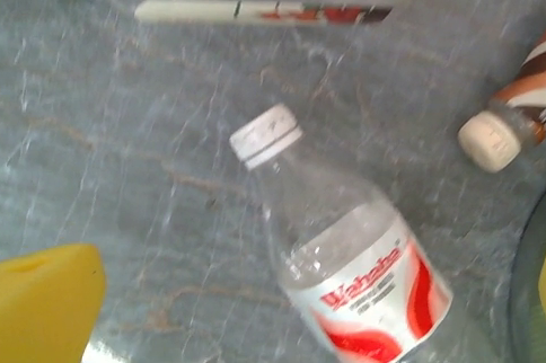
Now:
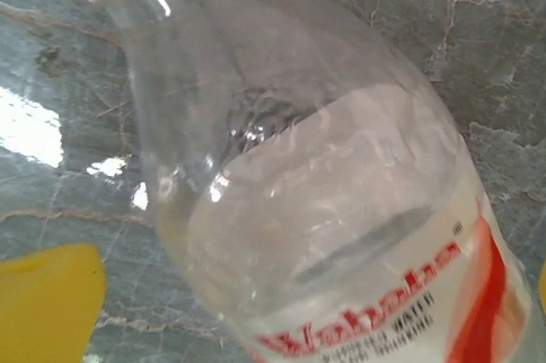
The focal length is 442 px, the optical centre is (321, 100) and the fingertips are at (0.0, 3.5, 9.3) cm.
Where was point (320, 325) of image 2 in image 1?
[347, 285]
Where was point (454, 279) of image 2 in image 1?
[401, 266]
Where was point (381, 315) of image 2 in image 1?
[372, 280]
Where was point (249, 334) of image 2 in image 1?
[317, 296]
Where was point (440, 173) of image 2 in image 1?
[386, 217]
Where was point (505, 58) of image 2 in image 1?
[430, 187]
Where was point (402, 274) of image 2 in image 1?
[377, 260]
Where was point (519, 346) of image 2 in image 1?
[447, 312]
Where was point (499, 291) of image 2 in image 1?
[427, 279]
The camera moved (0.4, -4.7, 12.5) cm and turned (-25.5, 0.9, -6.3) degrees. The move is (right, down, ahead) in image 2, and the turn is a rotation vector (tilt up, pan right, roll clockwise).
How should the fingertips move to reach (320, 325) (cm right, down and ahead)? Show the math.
In image 1: (347, 285)
Lens distortion: small
Corrected for the turn = (347, 285) rotated by (25.5, -0.9, 6.3) degrees = (330, 80)
Disparity in y = 80 - 325 = -245 px
Pixels from centre = 80 - 100 = -20 px
Depth = (focal length * move down - pixels from centre * move ahead) / disparity = (442 * (-4.7) - (-20) * 12.5) / (-245) = (-2077.4 - (-250)) / (-245) = -1827.4 / (-245) = 7.5 cm
Right of the camera = (x - centre x) * depth / focal length = (320 - 321) * 7.5 / 442 = 0.0 cm
Down from the camera = (y - centre y) * depth / focal length = (325 - 100) * 7.5 / 442 = 3.8 cm
Offset = (right, down, depth) - fingertips = (0.0, 3.8, 7.5) - (0.0, 3.5, 9.3) = (0.0, 0.3, -1.8) cm
Between the fingers? yes
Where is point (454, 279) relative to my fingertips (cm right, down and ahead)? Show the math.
In image 1: (401, 266)
Lens distortion: small
Corrected for the turn = (401, 266) rotated by (25.5, -0.9, 6.3) degrees = (382, 69)
Disparity in y = 69 - 279 = -210 px
Pixels from centre = 69 - 100 = -31 px
Depth = (focal length * move down - pixels from centre * move ahead) / disparity = (442 * (-4.7) - (-31) * 12.5) / (-210) = (-2077.4 - (-387.5)) / (-210) = -1689.9 / (-210) = 8.0 cm
Right of the camera = (x - centre x) * depth / focal length = (454 - 321) * 8.0 / 442 = 2.4 cm
Down from the camera = (y - centre y) * depth / focal length = (279 - 100) * 8.0 / 442 = 3.2 cm
Offset = (right, down, depth) - fingertips = (2.4, 3.2, 8.0) - (0.0, 3.5, 9.3) = (2.4, -0.3, -1.3) cm
Between the fingers? maybe
